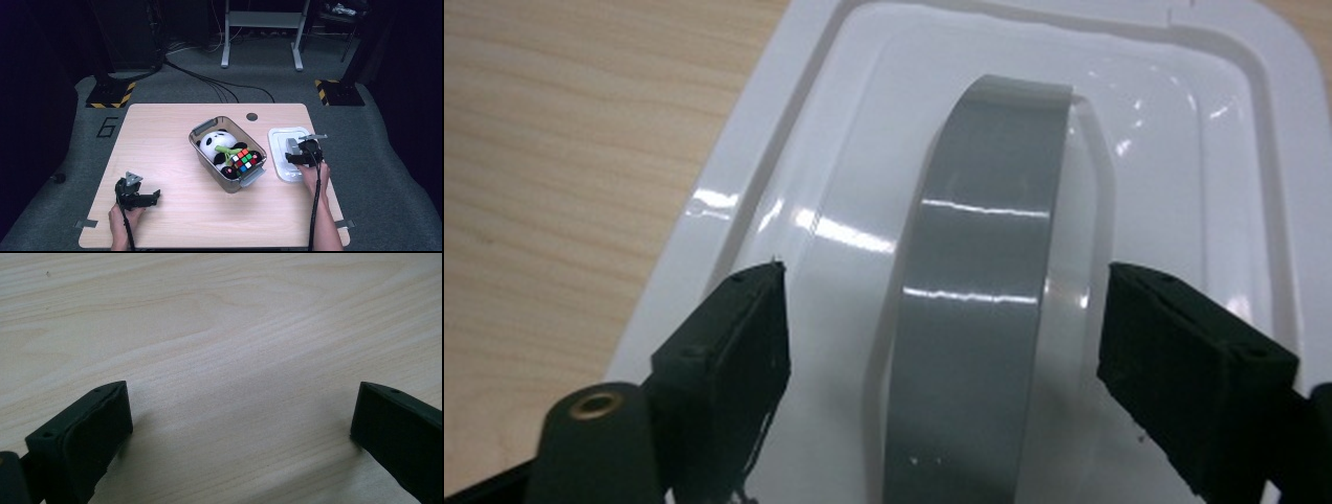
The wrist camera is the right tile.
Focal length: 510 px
What depth does the camera see the white bin lid at (794, 180) at? Answer in m. Number only.
0.147

Which has more distance from the camera: the spot at (869, 17) or the spot at (918, 413)?
spot at (869, 17)

Given the spot at (1123, 77) and the spot at (720, 491), return the one closer to the camera.
spot at (720, 491)

So how far away from us is the spot at (664, 285) in this picture? Answer in m. Number only.
0.130

Is the spot at (610, 295) in excess of 0.08 metres from the lens?
yes

Determine the distance from the spot at (1123, 77) to the white bin lid at (794, 180). Answer in m. Number only.
0.108

